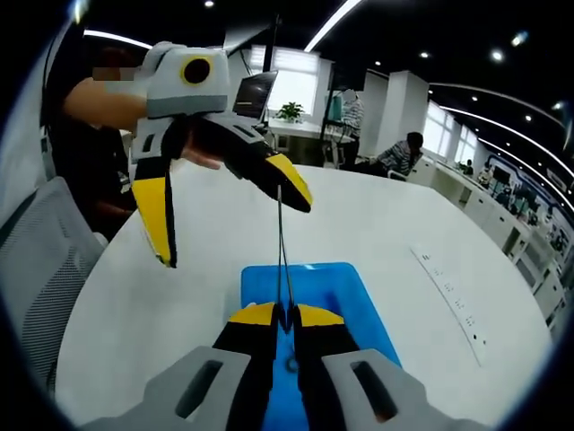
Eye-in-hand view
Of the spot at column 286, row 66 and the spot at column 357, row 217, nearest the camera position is the spot at column 357, row 217.
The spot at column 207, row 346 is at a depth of 146 millimetres.
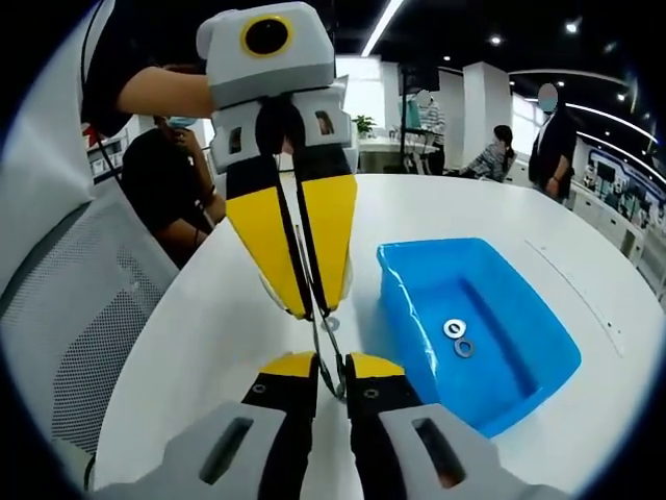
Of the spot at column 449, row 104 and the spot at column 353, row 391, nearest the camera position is the spot at column 353, row 391.
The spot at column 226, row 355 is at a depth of 154 millimetres.
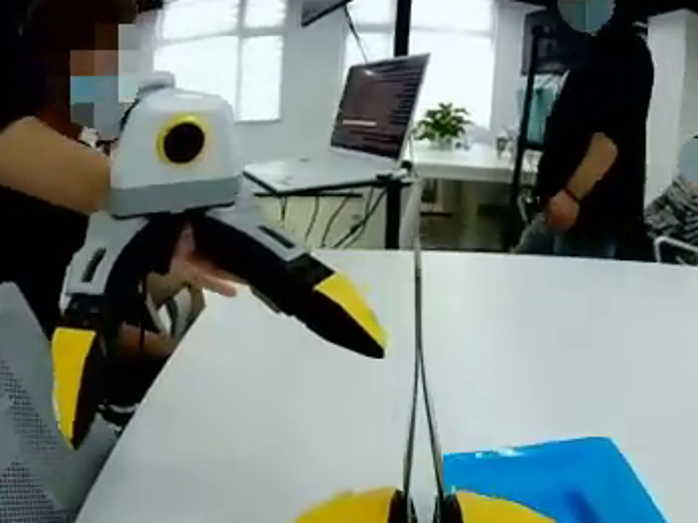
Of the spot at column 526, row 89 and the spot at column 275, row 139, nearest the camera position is the spot at column 526, row 89.
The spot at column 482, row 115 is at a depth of 4136 millimetres.
